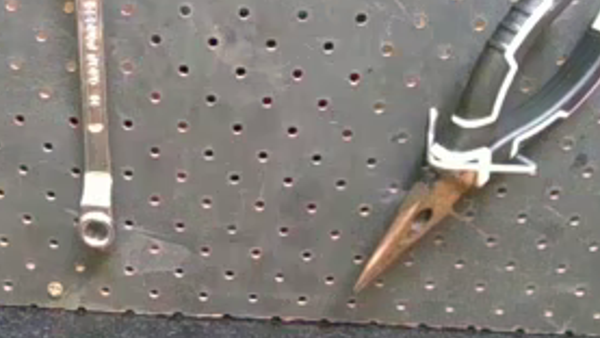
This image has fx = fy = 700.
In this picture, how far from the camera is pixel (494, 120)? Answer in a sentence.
Seen from the camera, pixel (494, 120) lies at a depth of 31.9 centimeters.
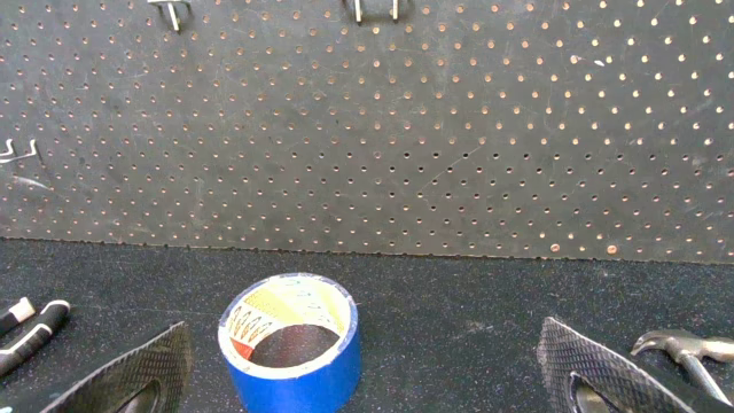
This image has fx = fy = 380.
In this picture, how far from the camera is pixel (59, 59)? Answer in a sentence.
Seen from the camera, pixel (59, 59) lies at a depth of 32.8 centimeters.
